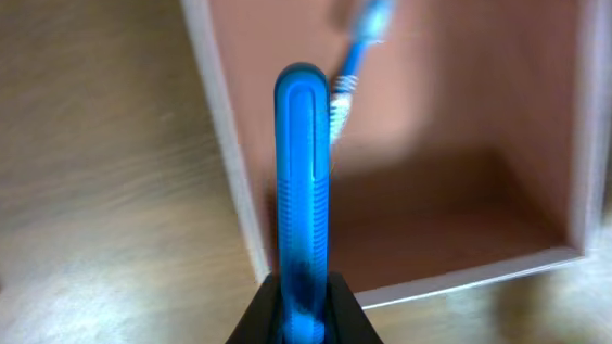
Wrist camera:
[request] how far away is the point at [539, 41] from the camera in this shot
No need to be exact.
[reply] roughly 21 centimeters
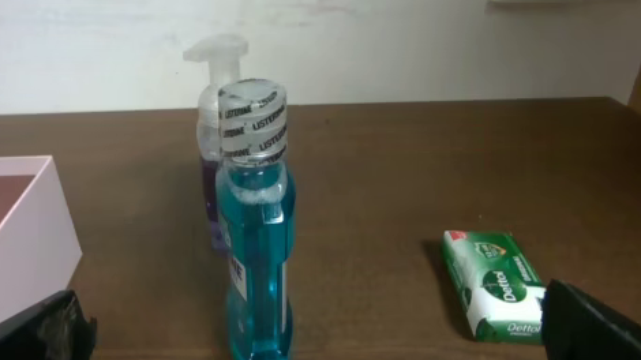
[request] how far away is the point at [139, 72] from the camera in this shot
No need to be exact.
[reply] roughly 58 centimeters
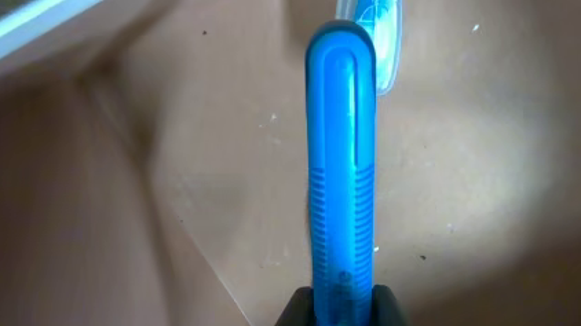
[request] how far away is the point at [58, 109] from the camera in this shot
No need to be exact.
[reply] roughly 15 centimeters
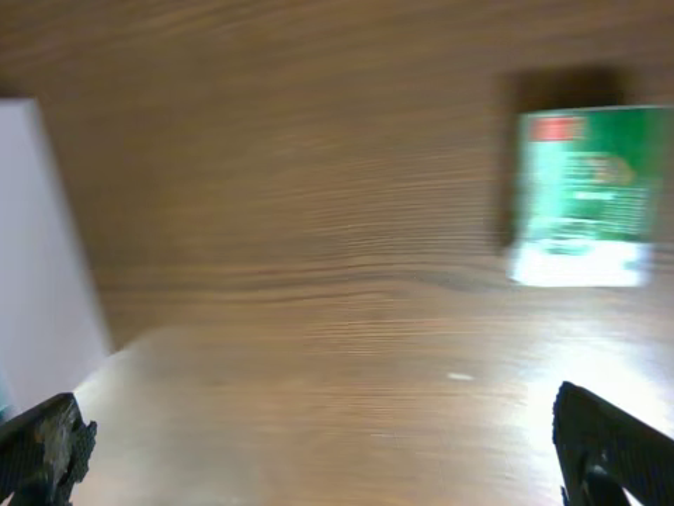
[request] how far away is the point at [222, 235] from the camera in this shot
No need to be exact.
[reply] roughly 29 centimeters
